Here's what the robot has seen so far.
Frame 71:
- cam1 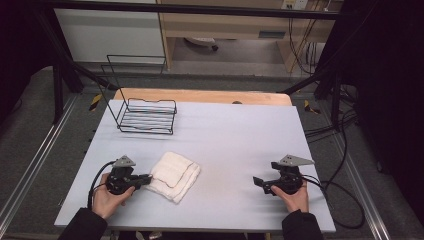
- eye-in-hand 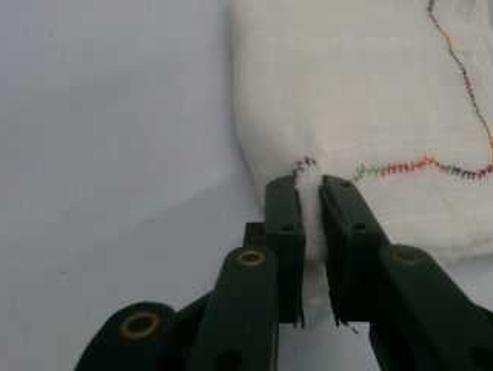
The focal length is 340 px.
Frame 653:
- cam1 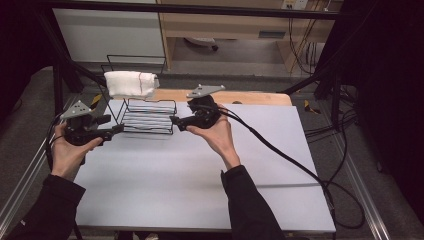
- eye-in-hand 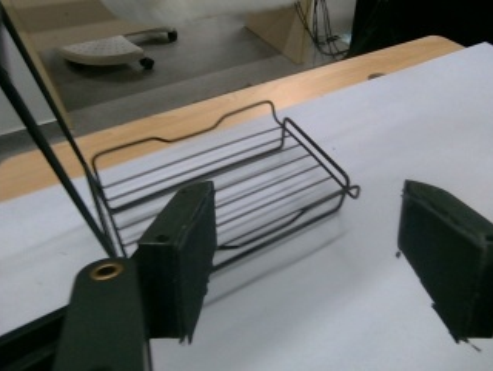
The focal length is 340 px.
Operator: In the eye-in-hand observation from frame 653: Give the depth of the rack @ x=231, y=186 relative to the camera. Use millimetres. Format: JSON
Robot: {"value_mm": 353}
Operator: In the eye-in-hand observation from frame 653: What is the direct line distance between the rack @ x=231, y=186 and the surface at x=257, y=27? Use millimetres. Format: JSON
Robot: {"value_mm": 1906}
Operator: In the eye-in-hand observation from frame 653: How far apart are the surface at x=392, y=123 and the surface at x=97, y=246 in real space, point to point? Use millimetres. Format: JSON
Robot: {"value_mm": 371}
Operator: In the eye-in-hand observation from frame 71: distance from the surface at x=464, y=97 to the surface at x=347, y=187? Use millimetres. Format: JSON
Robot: {"value_mm": 95}
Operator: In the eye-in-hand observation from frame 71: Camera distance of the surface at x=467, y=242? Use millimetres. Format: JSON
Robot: {"value_mm": 102}
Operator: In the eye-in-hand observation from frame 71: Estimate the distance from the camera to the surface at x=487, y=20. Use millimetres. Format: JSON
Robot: {"value_mm": 171}
